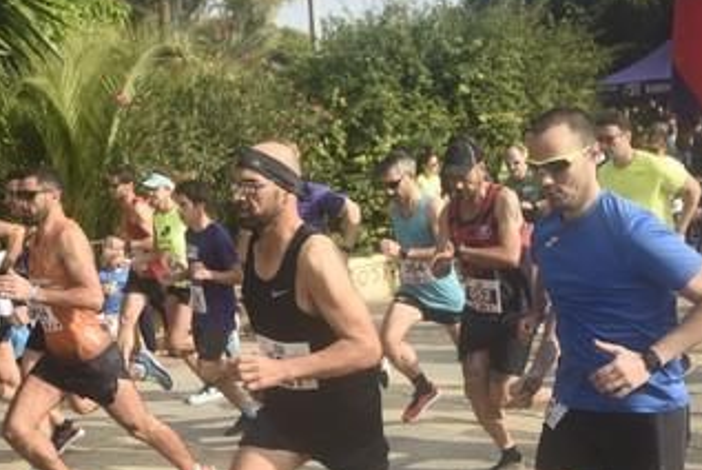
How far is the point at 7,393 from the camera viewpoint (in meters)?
6.54

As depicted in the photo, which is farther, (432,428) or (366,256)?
(366,256)

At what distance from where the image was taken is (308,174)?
12.6 metres

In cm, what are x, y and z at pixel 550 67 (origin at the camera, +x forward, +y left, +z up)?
(1449, -288, 241)

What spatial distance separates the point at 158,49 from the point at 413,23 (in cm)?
352

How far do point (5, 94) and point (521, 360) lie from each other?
6.61 meters

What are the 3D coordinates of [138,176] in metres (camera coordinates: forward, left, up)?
(9.35, 2.05, 0.56)

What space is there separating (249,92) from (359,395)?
30.7 feet

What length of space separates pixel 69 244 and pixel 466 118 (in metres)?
9.40

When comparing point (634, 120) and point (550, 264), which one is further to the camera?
point (634, 120)

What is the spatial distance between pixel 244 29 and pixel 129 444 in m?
26.0

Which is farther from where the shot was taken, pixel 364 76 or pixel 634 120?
pixel 634 120

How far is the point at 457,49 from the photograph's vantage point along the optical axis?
44.1ft

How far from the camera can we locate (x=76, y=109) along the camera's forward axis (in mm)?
11294

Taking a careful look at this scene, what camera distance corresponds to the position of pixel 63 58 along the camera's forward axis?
36.9 feet

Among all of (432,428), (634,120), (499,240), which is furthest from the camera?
(634,120)

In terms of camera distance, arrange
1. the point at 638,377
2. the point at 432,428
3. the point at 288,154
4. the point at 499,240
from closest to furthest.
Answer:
the point at 638,377
the point at 288,154
the point at 499,240
the point at 432,428

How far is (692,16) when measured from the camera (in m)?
14.2

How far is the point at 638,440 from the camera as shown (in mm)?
3017

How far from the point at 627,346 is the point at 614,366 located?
31 centimetres

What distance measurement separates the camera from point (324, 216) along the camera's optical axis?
697 cm

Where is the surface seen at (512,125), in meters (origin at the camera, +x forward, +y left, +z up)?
(13.74, -2.23, 1.50)

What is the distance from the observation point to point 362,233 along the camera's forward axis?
12.6 metres
